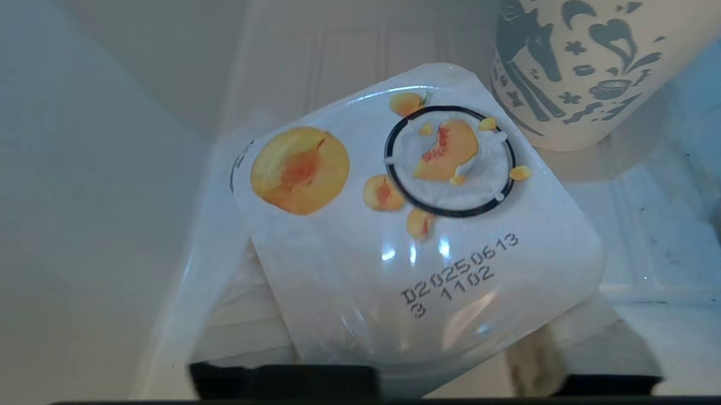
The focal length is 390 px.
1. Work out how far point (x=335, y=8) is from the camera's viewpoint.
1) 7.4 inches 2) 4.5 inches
1
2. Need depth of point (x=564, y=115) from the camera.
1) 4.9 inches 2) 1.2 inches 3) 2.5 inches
1
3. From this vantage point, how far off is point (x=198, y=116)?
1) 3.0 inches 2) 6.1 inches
2
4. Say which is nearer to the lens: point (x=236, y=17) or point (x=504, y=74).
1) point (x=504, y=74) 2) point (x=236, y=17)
1
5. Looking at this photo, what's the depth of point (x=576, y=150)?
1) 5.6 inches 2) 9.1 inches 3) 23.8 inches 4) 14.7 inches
1
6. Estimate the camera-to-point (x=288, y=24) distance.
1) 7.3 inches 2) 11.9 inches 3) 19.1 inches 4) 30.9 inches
1
